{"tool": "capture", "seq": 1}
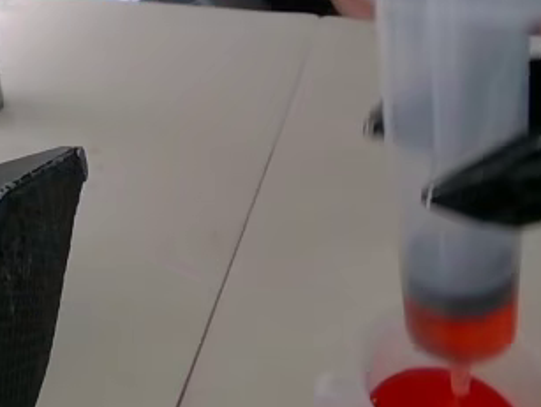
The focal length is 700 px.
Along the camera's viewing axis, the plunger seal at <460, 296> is 22 centimeters out.
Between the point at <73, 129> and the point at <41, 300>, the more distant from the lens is the point at <73, 129>.
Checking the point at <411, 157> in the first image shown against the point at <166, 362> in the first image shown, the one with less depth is the point at <411, 157> in the first image shown.
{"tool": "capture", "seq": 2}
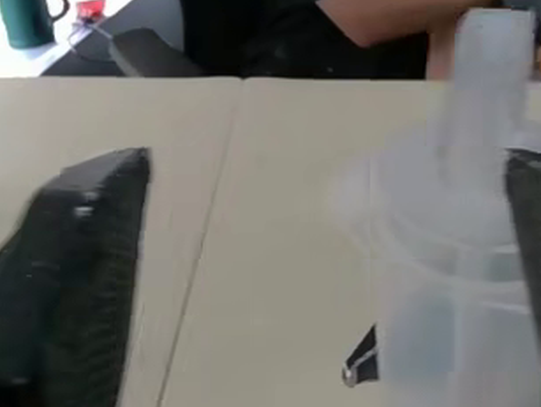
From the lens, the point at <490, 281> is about 13 centimeters away.
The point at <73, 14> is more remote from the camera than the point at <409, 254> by 147 centimeters.
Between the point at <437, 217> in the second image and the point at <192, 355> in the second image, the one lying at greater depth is the point at <192, 355> in the second image.
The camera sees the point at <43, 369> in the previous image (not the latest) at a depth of 9 centimeters.
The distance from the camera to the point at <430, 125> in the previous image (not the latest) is 19 centimeters.
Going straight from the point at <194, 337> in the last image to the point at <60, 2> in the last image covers 132 centimeters.
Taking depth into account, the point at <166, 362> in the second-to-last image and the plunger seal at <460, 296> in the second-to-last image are 20 centimeters apart.
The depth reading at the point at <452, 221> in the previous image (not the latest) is 20 centimeters.
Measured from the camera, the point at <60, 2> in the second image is 155 centimeters away.
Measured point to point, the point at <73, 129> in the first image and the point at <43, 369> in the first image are 49 centimeters apart.
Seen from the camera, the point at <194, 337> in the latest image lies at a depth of 42 centimeters.
